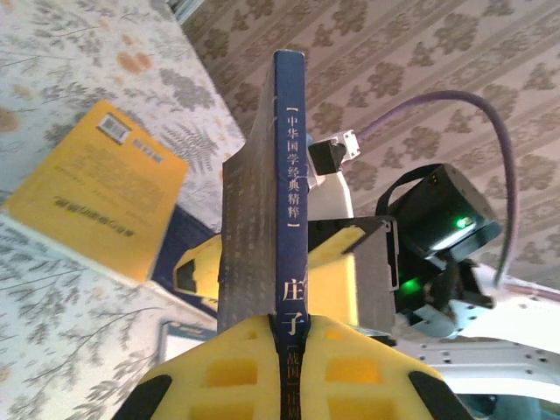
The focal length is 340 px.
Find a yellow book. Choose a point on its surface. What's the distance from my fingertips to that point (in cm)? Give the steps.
Where the fingertips would meet: at (289, 335), depth ≈ 9.4 cm
Yellow book: at (96, 201), depth ≈ 36.3 cm
Forward = object depth - fingertip depth = 36.3 - 9.4 = 26.9 cm
Right of the fingertips ≈ -20.2 cm
Down from the fingertips ≈ -4.4 cm
Distance = sqrt(forward^2 + right^2 + down^2) = sqrt(26.9^2 + (-20.2)^2 + (-4.4)^2) = 33.9 cm
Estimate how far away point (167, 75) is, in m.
0.598
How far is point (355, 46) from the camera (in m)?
0.661
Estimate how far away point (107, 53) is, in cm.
49.9
